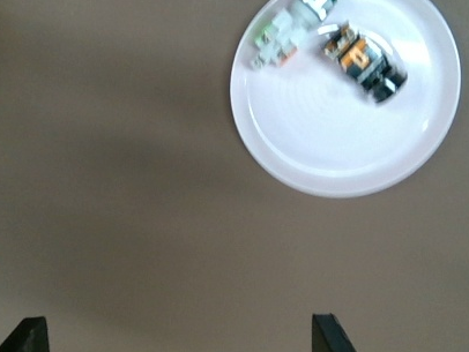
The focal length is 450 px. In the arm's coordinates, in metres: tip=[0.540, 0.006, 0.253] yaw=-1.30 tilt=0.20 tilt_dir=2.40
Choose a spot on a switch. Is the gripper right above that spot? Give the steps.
Switch: at (362, 62)
Spot straight below the gripper: (243, 163)
Error right in the picture: about 0.095 m
Error up in the picture: about 0.090 m
Picture right, in the arm's axes = (cos(yaw), sin(yaw)) = (cos(-1.30), sin(-1.30)) = (0.267, -0.964)
Picture up, in the arm's axes = (-sin(yaw), cos(yaw)) = (0.964, 0.267)
Move = error right * picture right + error up * picture up = 0.095 * (0.267, -0.964) + 0.090 * (0.964, 0.267) = (0.112, -0.068) m
Target = tip + move = (0.540, 0.006) + (0.112, -0.068) = (0.652, -0.062) m
Length of the move = sqrt(0.112^2 + (-0.068)^2) = 0.131 m
Lined up (within 0.02 m)? 0.131 >= 0.02, so no
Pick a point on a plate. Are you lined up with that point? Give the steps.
Plate: at (334, 151)
Spot straight below the gripper: (243, 163)
Error right in the picture: about 0.080 m
Error up in the picture: about 0.013 m
Picture right, in the arm's axes = (cos(yaw), sin(yaw)) = (cos(-1.30), sin(-1.30)) = (0.267, -0.964)
Picture up, in the arm's axes = (-sin(yaw), cos(yaw)) = (0.964, 0.267)
Move = error right * picture right + error up * picture up = 0.080 * (0.267, -0.964) + 0.013 * (0.964, 0.267) = (0.034, -0.074) m
Target = tip + move = (0.540, 0.006) + (0.034, -0.074) = (0.574, -0.068) m
Length of the move = sqrt(0.034^2 + (-0.074)^2) = 0.081 m
Lined up (within 0.02 m)? 0.081 >= 0.02, so no
